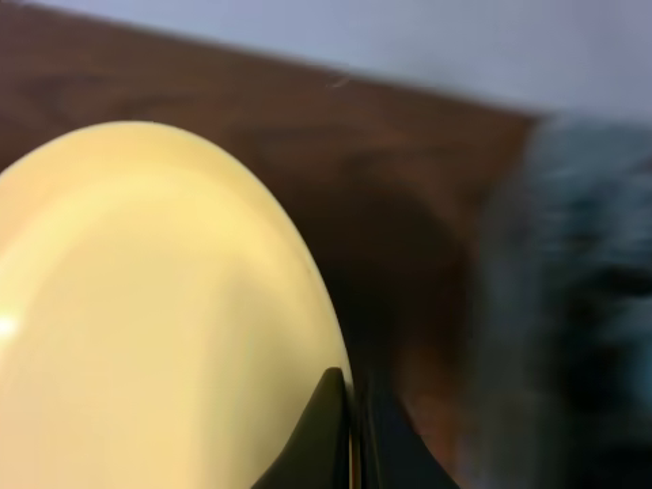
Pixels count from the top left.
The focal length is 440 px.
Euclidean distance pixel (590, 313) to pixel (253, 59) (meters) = 0.349
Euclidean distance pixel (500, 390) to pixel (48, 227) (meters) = 0.255
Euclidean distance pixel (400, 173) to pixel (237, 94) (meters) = 0.162
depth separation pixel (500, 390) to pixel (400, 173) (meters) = 0.078
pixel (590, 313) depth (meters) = 0.286
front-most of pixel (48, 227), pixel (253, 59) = pixel (48, 227)
